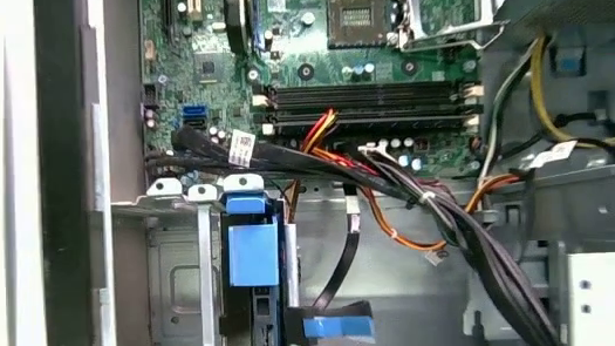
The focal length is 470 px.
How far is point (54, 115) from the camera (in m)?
0.186
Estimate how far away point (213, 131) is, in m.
0.329
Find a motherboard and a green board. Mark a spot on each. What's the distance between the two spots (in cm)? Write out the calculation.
Motherboard: pixel (264, 38), depth ≈ 33.6 cm
Green board: pixel (191, 66), depth ≈ 34.0 cm
Offset in the image plane ≈ 5.6 cm
Depth offset = 34.0 - 33.6 = 0.4 cm
Straight-line distance = √(offset in the image plane² + depth offset²) = √(5.6² + 0.4²) = 5.6 cm
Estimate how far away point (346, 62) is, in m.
0.337
